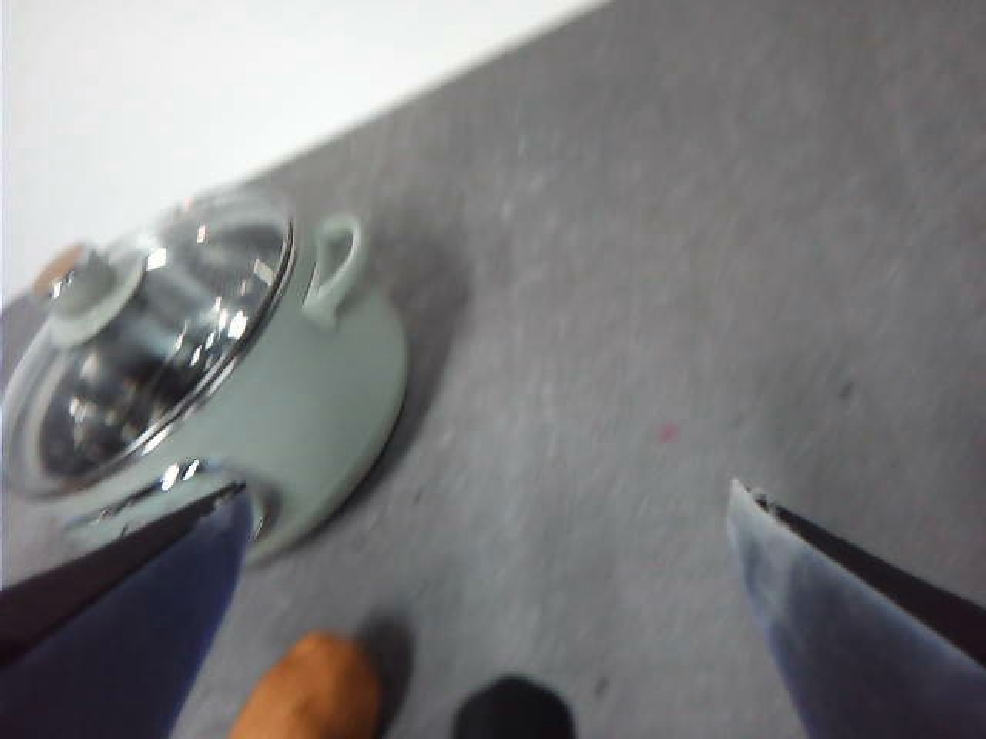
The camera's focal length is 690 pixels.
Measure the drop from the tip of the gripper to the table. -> 8.4 in.
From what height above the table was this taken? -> 12.6 in.
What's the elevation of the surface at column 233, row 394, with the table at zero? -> 4.9 in.
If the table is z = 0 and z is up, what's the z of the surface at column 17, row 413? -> 5.2 in.
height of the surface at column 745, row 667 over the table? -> 0.0 in.
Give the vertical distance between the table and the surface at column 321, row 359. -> 3.7 in.
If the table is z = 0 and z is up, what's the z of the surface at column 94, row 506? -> 4.8 in.
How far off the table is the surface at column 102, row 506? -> 4.8 in.
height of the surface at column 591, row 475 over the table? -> 0.0 in.
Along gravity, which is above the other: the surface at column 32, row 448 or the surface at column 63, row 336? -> The surface at column 63, row 336.
